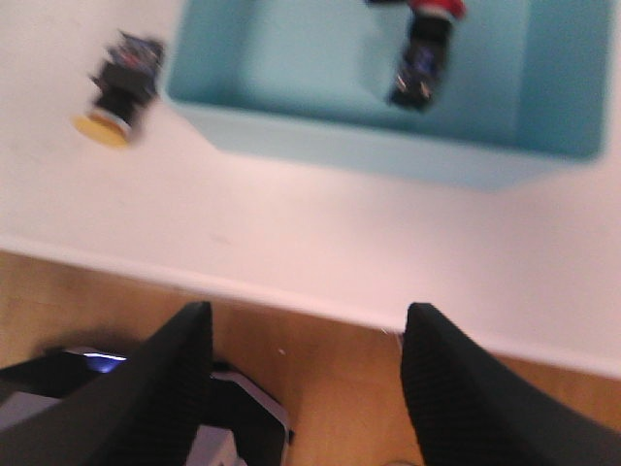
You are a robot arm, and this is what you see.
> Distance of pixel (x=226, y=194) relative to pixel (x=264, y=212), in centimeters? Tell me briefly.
Pixel (x=264, y=212) and pixel (x=226, y=194) are 3.0 cm apart.
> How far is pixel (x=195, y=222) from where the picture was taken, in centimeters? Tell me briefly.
The image puts pixel (x=195, y=222) at a depth of 34.2 cm.
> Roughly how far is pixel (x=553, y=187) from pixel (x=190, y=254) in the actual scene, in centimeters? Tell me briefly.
The estimated distance from pixel (x=190, y=254) to pixel (x=553, y=187) is 26.8 cm.
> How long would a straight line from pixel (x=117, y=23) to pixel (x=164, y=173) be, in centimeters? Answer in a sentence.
Pixel (x=164, y=173) lies at a distance from pixel (x=117, y=23) of about 12.3 cm.
